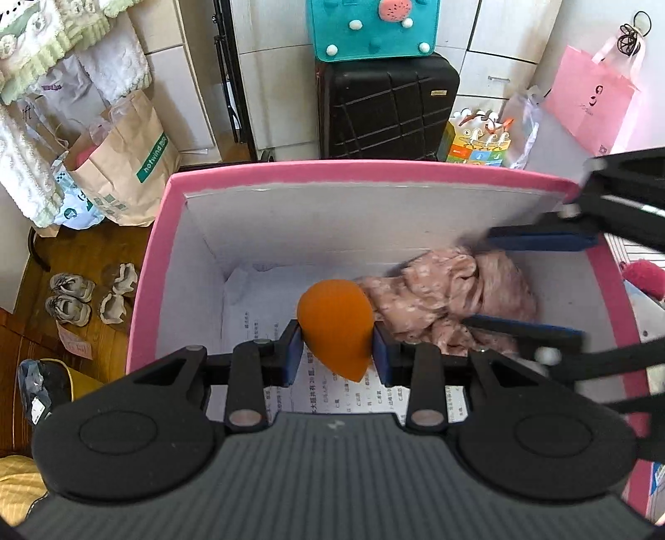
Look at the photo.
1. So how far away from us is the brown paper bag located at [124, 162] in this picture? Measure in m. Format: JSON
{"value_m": 0.656}
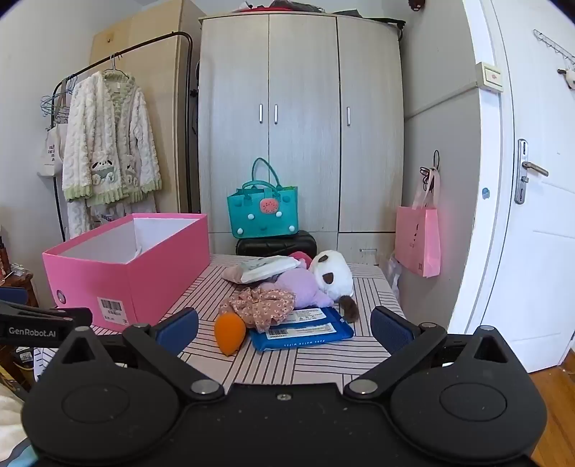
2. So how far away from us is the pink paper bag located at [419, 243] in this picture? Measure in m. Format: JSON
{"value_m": 0.954}
